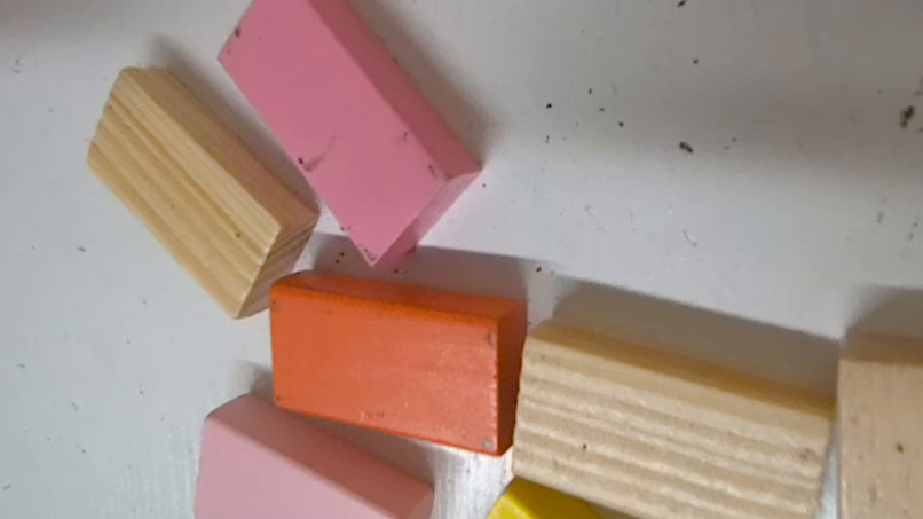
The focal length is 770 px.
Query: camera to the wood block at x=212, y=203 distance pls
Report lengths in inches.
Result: 7.3 in.
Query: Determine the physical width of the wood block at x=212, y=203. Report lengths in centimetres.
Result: 3.1 cm.
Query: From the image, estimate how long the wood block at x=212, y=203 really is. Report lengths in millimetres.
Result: 62 mm.
